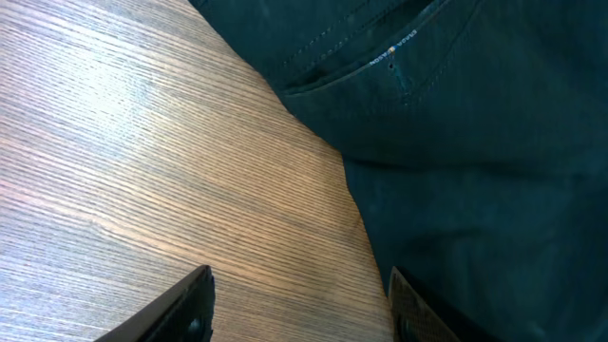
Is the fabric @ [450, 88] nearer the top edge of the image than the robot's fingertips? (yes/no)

yes

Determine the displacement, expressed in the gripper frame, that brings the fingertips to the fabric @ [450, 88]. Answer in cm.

right: 7 centimeters, up: 4 centimeters, forward: 8 centimeters

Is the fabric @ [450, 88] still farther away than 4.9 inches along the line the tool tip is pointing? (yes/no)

no

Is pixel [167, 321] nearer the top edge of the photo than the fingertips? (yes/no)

no

